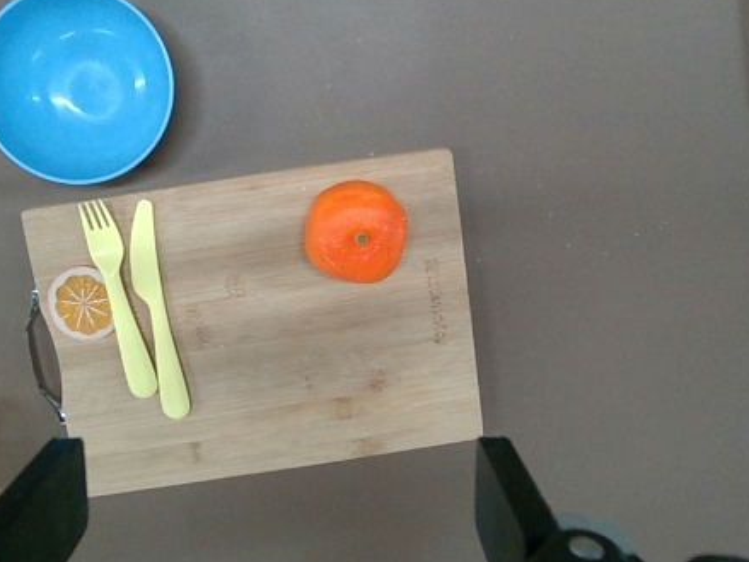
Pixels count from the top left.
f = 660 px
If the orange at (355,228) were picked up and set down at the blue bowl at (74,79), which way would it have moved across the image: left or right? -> left
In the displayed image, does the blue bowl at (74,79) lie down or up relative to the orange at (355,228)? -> up
